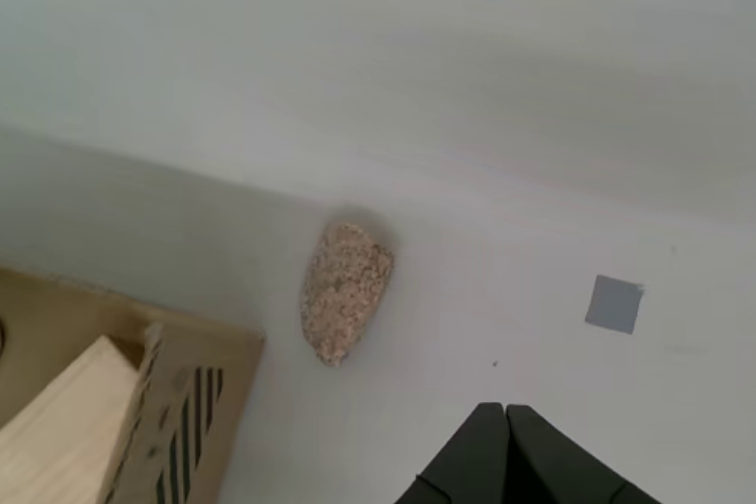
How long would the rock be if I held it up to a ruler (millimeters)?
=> 62 millimetres.
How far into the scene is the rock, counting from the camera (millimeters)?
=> 295 millimetres.
